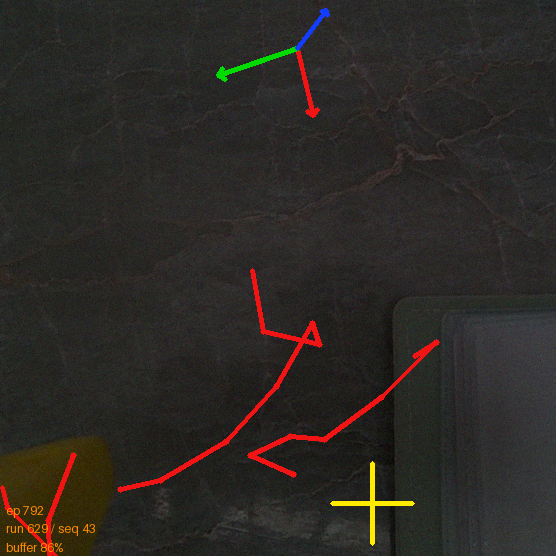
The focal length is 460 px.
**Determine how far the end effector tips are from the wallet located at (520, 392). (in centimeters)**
5.8 centimetres

